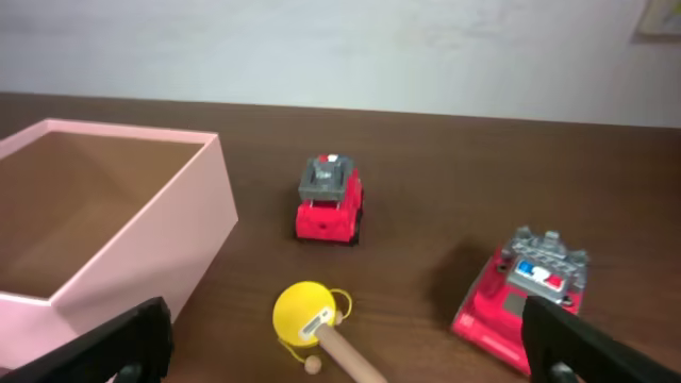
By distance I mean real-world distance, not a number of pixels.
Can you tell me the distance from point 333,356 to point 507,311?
12.2 cm

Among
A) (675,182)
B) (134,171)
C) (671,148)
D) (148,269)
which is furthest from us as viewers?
(671,148)

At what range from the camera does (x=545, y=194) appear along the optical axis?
0.41 m

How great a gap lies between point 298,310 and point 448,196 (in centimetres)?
23.3

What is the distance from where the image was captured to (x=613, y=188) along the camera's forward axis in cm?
42.2

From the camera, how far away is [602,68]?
1.715ft

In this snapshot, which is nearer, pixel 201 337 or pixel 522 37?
pixel 201 337

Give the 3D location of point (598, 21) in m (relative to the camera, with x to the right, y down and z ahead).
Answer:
(0.374, -0.242, 0.489)

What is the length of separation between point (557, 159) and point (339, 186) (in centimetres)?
35.3

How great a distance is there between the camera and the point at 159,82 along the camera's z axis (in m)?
0.64

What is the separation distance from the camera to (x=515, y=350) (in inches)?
9.12

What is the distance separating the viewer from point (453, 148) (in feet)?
1.65

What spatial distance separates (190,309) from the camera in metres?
0.29

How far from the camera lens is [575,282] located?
0.23m

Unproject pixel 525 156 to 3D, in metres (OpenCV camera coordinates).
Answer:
(0.265, -0.047, 0.484)

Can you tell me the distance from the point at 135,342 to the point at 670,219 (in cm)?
50.8

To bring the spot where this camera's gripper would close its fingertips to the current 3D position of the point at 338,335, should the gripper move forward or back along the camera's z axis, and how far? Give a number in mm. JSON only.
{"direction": "forward", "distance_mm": 159}

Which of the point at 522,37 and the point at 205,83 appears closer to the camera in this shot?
the point at 522,37

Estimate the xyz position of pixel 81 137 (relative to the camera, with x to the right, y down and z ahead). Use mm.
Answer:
(-254, -52, 339)

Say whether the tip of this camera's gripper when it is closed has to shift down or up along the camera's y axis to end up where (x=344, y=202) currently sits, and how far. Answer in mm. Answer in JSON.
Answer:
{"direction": "up", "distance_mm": 24}

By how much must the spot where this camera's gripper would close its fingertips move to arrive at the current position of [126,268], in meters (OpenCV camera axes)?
(-0.133, 0.014, 0.120)

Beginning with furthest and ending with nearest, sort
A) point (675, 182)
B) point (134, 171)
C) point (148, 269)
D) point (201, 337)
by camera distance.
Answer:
1. point (675, 182)
2. point (134, 171)
3. point (201, 337)
4. point (148, 269)

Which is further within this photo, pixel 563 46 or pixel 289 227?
pixel 563 46

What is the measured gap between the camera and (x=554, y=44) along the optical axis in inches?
20.23

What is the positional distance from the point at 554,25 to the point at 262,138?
1.519ft

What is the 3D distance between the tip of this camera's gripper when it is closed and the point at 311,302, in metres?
0.18

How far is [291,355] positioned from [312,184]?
0.453 feet
